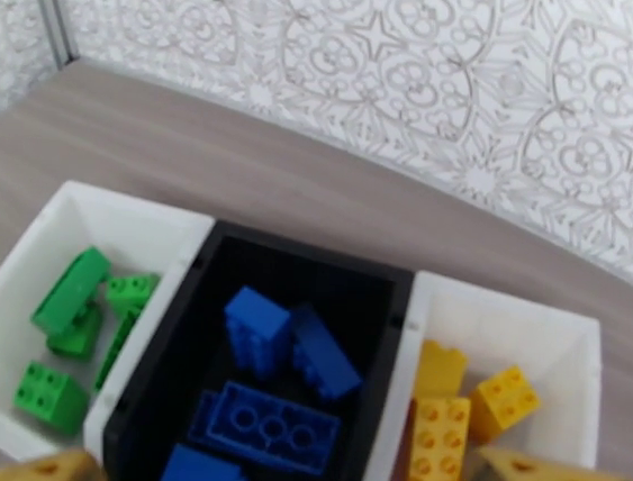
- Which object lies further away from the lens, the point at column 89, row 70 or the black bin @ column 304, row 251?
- the point at column 89, row 70
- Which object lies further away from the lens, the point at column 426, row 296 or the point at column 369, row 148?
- the point at column 369, row 148
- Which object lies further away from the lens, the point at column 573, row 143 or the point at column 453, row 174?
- the point at column 453, row 174
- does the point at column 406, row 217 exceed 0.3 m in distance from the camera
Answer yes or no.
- yes
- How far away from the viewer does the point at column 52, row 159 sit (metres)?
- 0.428 m
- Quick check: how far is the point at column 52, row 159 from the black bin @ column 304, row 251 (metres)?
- 0.327 m
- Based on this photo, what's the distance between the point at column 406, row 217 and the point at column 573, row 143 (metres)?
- 0.162 m
